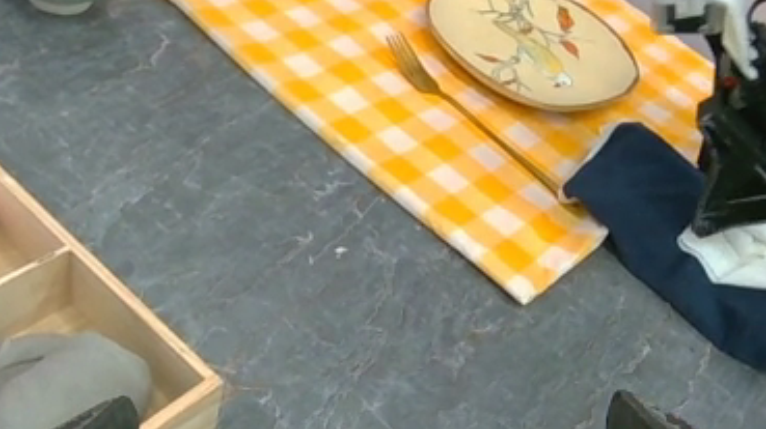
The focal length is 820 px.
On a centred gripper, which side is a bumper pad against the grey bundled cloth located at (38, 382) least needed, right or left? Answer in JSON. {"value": "right"}
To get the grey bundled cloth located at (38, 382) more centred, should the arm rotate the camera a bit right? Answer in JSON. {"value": "no"}
